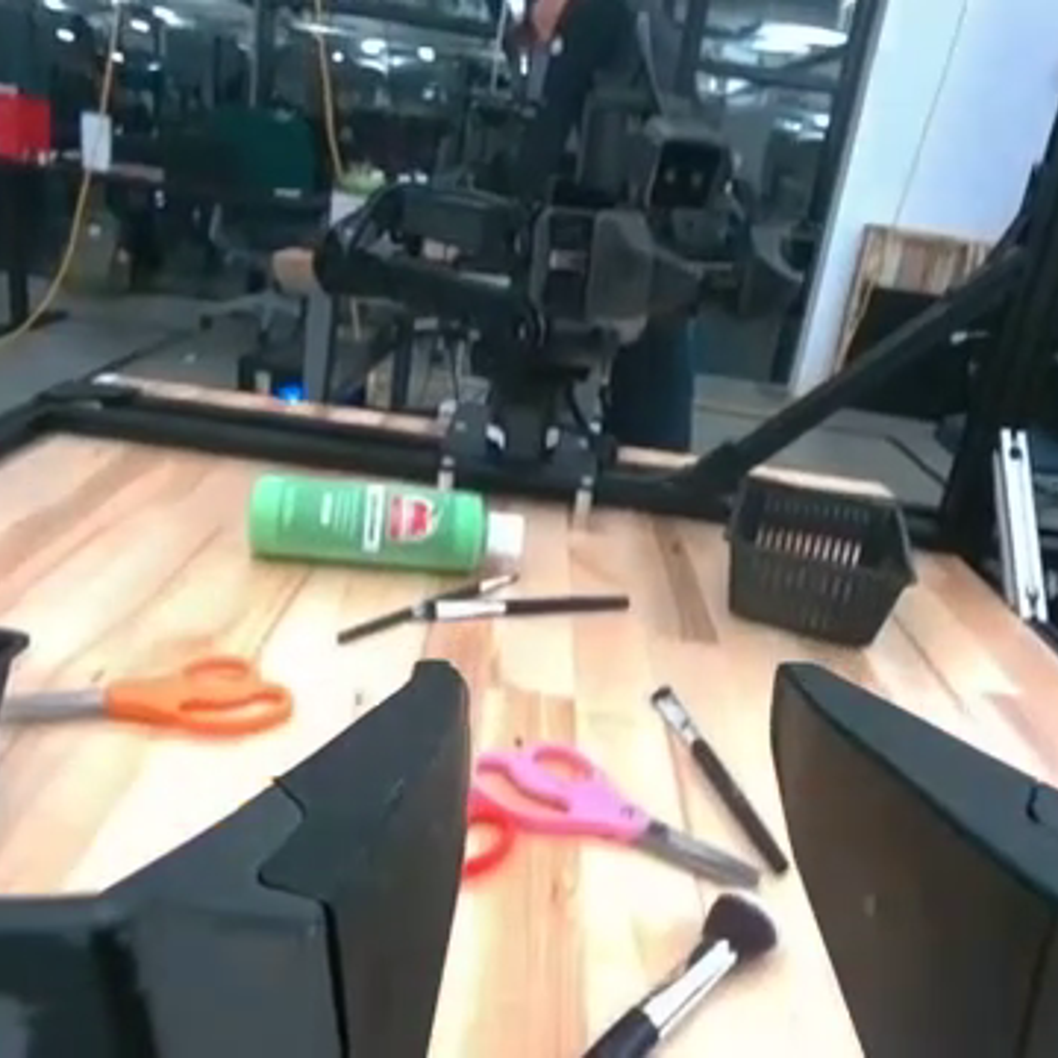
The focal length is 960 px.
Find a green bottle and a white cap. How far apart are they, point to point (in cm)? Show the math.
Green bottle: pixel (357, 524), depth ≈ 55.9 cm
White cap: pixel (501, 524), depth ≈ 58.9 cm
Offset in the image plane ≈ 8.3 cm
Depth offset = 58.9 − 55.9 = 3.0 cm
Total distance = √(offset in the image plane² + depth offset²) = √(8.3² + 3.0²) = 8.8 cm
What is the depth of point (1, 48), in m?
3.496
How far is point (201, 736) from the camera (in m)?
0.399
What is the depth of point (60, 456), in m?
0.675
